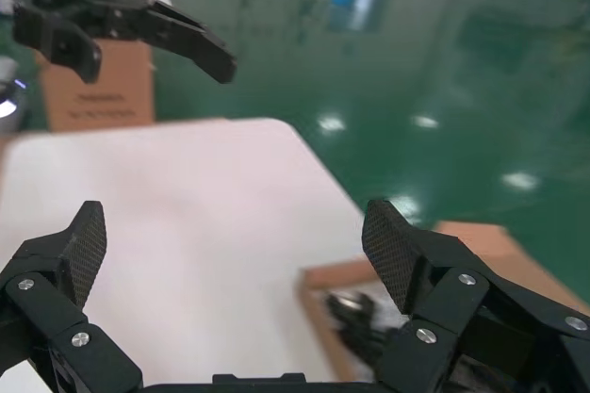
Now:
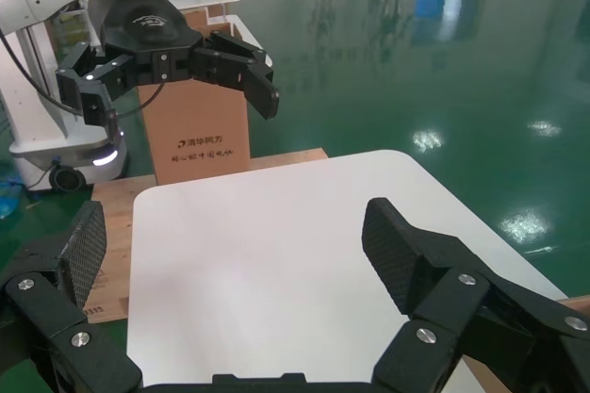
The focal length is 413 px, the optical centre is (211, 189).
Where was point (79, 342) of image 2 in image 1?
on the gripper
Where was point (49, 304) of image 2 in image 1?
on the gripper
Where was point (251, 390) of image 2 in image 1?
on the gripper
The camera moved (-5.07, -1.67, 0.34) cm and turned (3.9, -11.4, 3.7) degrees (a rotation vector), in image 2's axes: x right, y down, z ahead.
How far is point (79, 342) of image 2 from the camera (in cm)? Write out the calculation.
Match in image 1: it moves with the camera, so can't triangulate
Estimated depth ≈ 8.1 cm
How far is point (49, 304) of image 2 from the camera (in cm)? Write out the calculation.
Match in image 1: it moves with the camera, so can't triangulate
Estimated depth ≈ 9.1 cm
